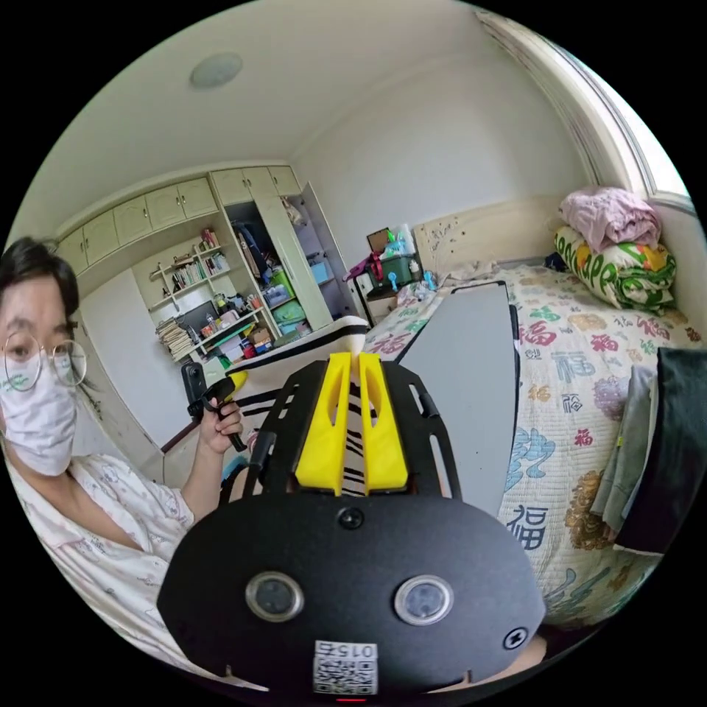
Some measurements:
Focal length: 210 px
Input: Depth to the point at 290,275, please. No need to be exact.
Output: It's about 317 cm away.
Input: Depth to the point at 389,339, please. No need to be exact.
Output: It's about 148 cm away.
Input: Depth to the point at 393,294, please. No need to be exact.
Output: It's about 263 cm away.
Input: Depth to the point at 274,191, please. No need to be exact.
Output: It's about 275 cm away.
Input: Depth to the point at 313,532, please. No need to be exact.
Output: It's about 4 cm away.
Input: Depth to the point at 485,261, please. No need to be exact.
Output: It's about 201 cm away.
